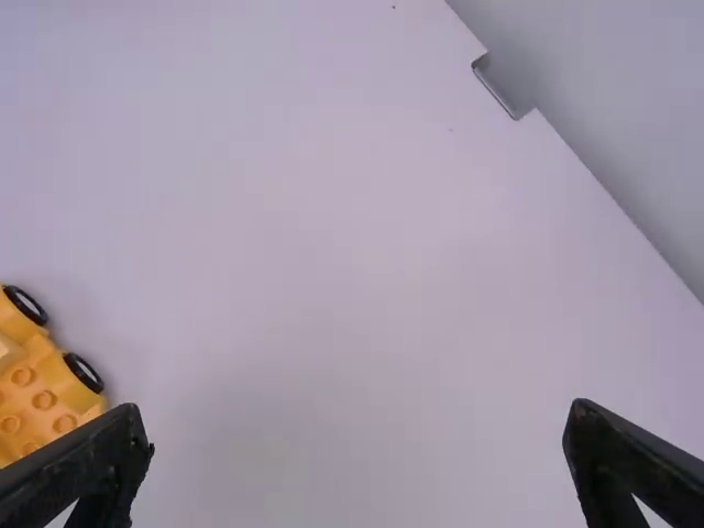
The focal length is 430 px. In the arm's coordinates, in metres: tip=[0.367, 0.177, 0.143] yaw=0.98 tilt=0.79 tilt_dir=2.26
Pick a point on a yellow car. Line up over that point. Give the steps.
Yellow car: at (50, 387)
Spot straight below the gripper: (276, 410)
Gap right in the image: about -0.115 m
Gap up in the image: about 0.012 m
Image right, in the arm's axes = (cos(yaw), sin(yaw)) = (cos(0.98), sin(0.98)) = (0.557, 0.830)
Image up, in the arm's axes = (-sin(yaw), cos(yaw)) = (-0.830, 0.557)
Move = gap right * image right + gap up * image up = -0.115 * (0.557, 0.830) + 0.012 * (-0.830, 0.557) = (-0.074, -0.089) m
Target = tip + move = (0.367, 0.177) + (-0.074, -0.089) = (0.293, 0.088) m
Length of the move = sqrt((-0.074)^2 + (-0.089)^2) = 0.116 m
Lined up before moving (within 0.02 m)? 0.116 >= 0.02, so no
